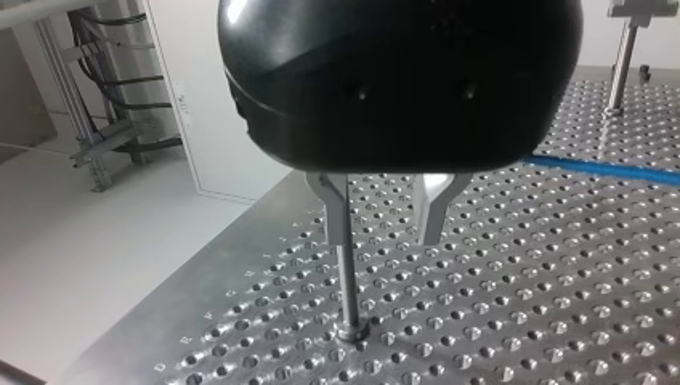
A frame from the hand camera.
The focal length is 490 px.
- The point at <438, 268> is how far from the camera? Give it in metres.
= 0.307
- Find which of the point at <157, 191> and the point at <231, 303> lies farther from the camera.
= point at <157, 191>
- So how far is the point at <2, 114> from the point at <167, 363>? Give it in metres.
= 2.502
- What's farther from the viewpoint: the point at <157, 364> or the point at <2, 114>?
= point at <2, 114>
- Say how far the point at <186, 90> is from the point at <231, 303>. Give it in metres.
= 1.419
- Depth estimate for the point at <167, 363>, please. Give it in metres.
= 0.258
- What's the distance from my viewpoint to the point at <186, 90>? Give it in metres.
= 1.570
